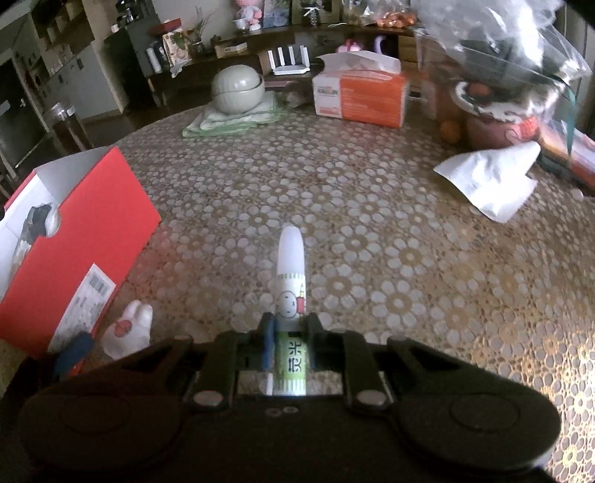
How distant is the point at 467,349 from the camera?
0.161m

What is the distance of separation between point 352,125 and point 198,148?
0.231 m

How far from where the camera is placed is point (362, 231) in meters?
0.240

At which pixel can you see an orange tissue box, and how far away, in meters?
(360, 97), 0.322 meters

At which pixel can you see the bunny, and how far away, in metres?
(128, 328), 0.185 metres

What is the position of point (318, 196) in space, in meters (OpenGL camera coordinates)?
(0.027, 0.057, -0.275)

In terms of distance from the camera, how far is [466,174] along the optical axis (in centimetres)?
23.9

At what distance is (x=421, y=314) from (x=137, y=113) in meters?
2.918

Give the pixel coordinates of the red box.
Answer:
(77, 245)

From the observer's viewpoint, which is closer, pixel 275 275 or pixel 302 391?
pixel 302 391

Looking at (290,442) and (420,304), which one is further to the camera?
(420,304)

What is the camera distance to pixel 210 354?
76mm

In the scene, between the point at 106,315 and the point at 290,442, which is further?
the point at 106,315

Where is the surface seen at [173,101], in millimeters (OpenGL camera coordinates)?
(-1044, 1336, -2017)

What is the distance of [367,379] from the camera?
0.064 meters

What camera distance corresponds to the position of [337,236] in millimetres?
240

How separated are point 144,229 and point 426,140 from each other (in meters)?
0.360

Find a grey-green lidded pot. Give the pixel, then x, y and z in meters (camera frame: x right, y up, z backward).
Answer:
[238,87], at (-0.084, 0.262, -0.374)

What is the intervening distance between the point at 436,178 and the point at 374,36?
1.381 metres

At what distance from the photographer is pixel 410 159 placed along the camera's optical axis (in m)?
0.292

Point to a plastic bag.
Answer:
(494, 44)

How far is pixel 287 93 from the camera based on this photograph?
41.1 centimetres
